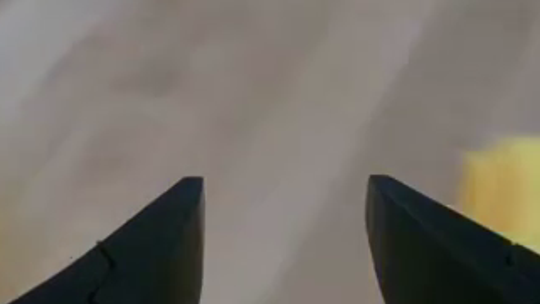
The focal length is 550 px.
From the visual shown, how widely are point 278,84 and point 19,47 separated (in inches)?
6.88

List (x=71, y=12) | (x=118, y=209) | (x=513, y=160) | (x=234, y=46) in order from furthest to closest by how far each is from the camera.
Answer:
(x=71, y=12) > (x=234, y=46) > (x=118, y=209) > (x=513, y=160)

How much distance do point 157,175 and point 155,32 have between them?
3.93 inches

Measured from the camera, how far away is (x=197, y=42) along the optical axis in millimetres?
308

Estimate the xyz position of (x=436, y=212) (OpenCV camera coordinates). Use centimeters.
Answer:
(2.7, 1.0, 9.0)

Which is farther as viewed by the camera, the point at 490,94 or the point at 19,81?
the point at 19,81

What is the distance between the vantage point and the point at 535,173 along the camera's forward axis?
224 mm

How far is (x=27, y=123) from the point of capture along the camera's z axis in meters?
0.297

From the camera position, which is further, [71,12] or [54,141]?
[71,12]

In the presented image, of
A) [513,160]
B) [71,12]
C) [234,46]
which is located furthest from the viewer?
[71,12]

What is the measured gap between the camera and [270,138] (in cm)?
26.5

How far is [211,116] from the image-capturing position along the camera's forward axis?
0.911ft

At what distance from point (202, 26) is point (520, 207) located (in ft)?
0.630

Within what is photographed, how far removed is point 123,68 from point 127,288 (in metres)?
0.261

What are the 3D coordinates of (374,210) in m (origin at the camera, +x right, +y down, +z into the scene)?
(0.019, 0.011, 0.103)

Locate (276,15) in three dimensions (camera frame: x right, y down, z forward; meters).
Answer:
(0.003, -0.078, 0.308)

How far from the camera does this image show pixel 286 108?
0.893 feet

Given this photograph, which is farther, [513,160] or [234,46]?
[234,46]

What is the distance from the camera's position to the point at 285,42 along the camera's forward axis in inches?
11.66

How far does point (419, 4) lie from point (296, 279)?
16.4 centimetres

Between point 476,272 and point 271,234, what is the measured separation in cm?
17.2

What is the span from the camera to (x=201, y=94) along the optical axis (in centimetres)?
28.7

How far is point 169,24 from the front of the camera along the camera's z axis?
320 mm
